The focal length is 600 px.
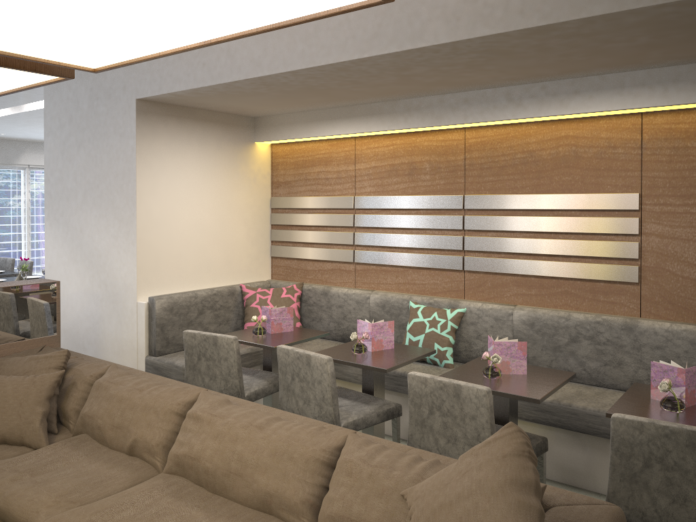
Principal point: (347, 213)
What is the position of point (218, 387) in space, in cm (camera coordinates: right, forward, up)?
(-71, 330, -95)

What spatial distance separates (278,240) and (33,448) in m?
2.61

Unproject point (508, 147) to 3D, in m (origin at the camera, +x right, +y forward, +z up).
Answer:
(1.01, 3.81, 0.42)

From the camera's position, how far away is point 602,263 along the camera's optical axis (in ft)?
11.4

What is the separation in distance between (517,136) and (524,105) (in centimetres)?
27

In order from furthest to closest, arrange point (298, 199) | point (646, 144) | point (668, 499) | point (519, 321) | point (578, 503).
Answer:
1. point (298, 199)
2. point (519, 321)
3. point (646, 144)
4. point (668, 499)
5. point (578, 503)

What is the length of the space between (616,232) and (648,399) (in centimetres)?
116

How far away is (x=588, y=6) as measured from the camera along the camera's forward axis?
2.27 metres

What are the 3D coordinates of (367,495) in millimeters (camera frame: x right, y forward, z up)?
(59, 1844, -864)

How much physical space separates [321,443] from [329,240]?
2650 mm

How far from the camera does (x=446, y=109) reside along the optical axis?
3859 millimetres

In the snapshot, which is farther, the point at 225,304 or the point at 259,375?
the point at 225,304

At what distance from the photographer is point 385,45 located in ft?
9.27

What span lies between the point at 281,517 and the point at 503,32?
203cm

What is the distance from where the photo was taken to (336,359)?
3170 millimetres

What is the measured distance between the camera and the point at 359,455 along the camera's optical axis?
197 cm

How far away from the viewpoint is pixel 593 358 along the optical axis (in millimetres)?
3339

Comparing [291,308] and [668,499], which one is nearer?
[668,499]

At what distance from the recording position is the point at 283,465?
2.08 m

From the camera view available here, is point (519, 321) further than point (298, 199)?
No

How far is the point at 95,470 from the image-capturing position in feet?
7.95

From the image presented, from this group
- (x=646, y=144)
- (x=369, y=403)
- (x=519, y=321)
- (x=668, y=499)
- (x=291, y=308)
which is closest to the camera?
(x=668, y=499)

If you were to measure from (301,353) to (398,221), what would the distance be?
5.37 ft
